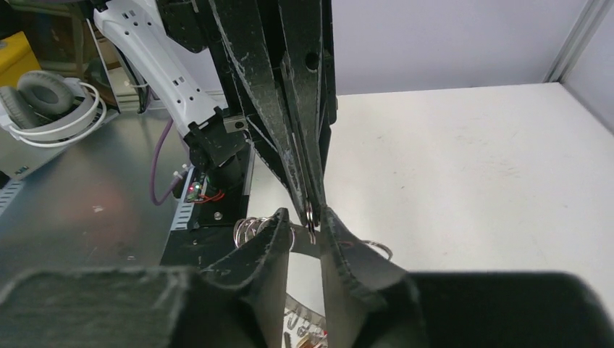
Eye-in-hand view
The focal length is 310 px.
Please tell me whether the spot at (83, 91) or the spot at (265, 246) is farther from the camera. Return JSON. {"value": "spot at (83, 91)"}
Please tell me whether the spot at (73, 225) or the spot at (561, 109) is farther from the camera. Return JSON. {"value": "spot at (561, 109)"}
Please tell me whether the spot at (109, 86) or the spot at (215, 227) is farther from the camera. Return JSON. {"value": "spot at (109, 86)"}
